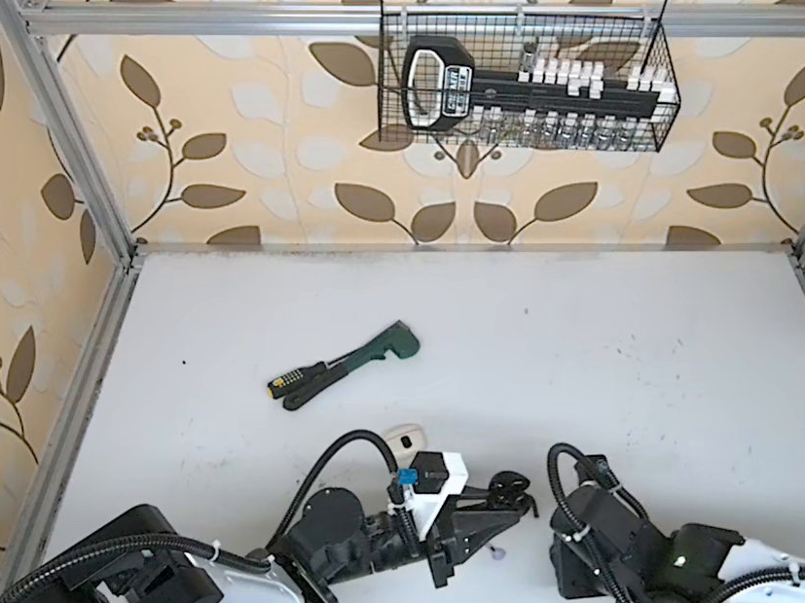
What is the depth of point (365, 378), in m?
1.064
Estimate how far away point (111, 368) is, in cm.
109.0
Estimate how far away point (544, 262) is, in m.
1.215
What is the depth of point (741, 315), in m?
1.138
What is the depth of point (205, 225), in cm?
123.8
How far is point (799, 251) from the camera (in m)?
1.240
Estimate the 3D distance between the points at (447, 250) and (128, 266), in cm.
55.2
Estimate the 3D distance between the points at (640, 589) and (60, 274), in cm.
90.6
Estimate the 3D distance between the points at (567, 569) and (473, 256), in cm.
60.8
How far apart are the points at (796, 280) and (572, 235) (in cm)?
37.2
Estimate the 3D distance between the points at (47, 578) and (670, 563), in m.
0.478
